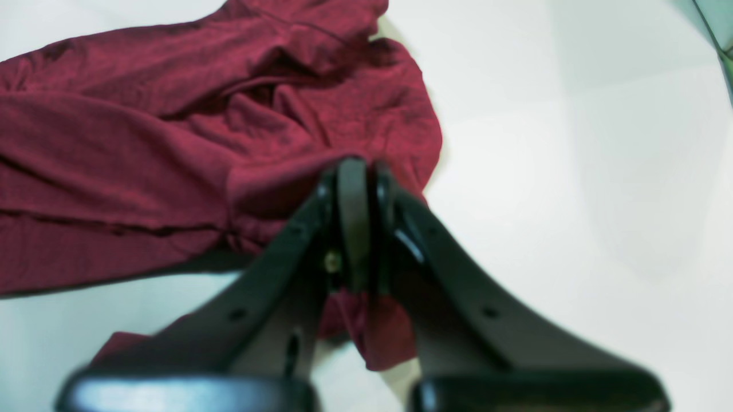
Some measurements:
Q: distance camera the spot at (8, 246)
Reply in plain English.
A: Roughly 198 mm from the viewpoint.
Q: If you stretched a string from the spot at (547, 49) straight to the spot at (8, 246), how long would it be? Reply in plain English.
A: 438 mm or so.
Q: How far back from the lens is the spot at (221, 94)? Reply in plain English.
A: Somewhere near 232 mm.
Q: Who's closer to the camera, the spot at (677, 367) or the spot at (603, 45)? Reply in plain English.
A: Going with the spot at (677, 367).
